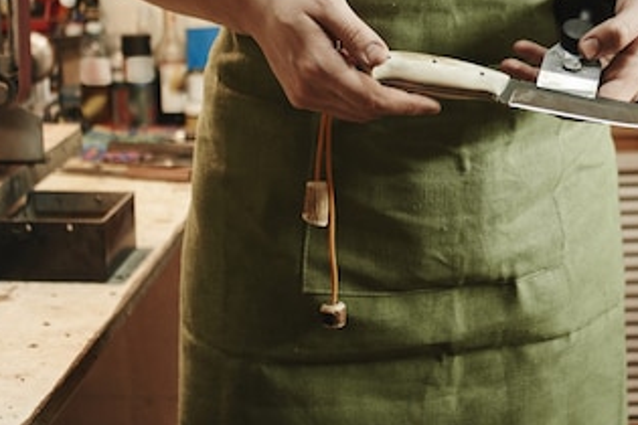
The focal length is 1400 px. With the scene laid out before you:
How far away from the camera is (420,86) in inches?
45.8

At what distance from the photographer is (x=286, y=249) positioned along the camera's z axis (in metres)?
1.32

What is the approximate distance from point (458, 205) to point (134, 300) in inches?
31.6

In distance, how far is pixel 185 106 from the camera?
3.50m

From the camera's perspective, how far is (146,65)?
350 cm

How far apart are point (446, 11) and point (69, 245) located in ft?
2.96

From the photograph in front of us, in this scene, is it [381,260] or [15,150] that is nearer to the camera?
[381,260]

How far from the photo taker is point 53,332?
5.82 ft

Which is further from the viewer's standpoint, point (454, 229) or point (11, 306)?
point (11, 306)

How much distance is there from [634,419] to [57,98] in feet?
5.65

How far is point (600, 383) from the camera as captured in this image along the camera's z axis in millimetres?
1420

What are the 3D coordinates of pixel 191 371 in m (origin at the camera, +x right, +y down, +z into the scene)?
(-0.13, 0.16, 1.41)

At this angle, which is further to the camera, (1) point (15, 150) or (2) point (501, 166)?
(1) point (15, 150)

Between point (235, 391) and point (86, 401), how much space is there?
1.68m

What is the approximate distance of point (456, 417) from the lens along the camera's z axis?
4.42ft

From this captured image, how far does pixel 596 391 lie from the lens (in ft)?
4.65

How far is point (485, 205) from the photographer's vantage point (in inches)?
50.8

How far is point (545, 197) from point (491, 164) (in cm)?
7

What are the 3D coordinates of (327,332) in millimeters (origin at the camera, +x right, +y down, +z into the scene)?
(8, 112, 1321)

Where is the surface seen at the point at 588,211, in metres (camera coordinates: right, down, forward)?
(0.27, 0.00, 1.38)

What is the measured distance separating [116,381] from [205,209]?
163 centimetres
